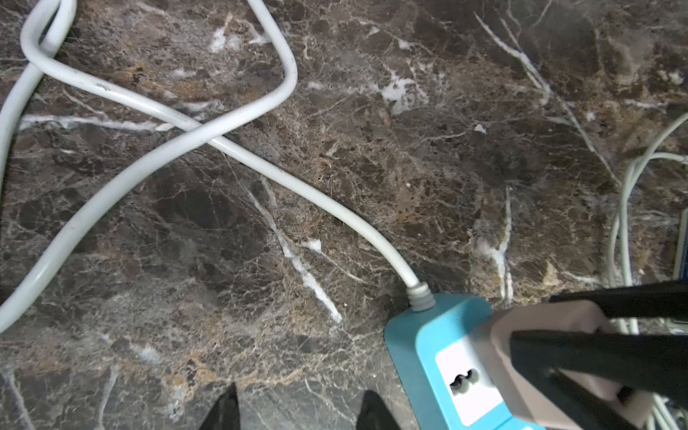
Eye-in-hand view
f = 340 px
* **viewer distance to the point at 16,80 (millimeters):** 149
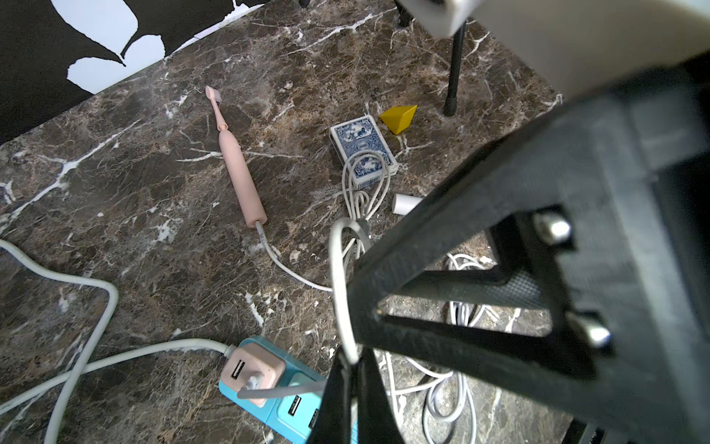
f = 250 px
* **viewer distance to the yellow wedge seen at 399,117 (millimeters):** 349
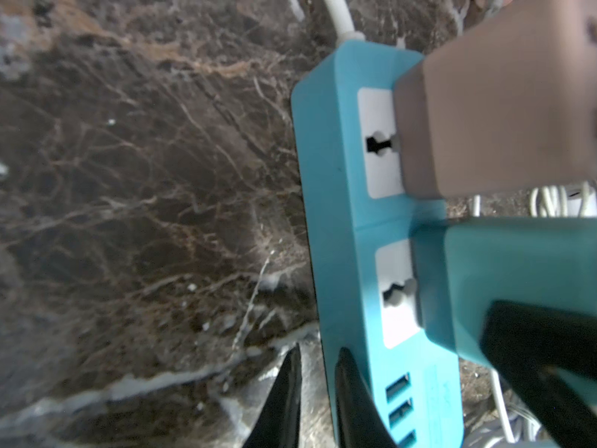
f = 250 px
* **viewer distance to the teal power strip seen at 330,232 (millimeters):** 89
